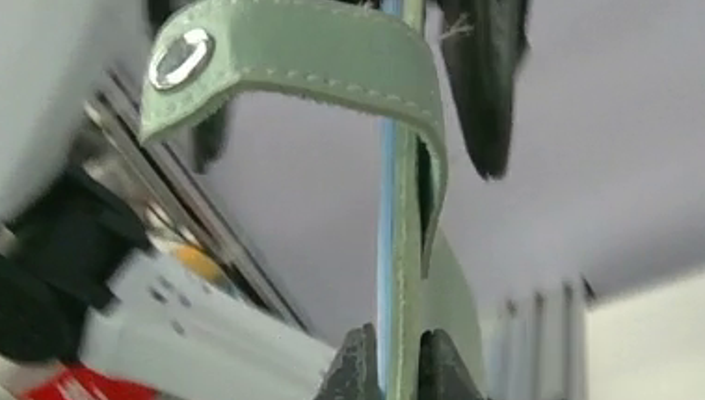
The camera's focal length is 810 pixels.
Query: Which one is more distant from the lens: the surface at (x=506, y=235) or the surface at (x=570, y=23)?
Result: surface at (x=506, y=235)
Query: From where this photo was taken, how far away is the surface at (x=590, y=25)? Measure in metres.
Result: 0.621
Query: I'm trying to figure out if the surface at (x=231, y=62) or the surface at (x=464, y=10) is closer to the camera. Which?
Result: surface at (x=231, y=62)
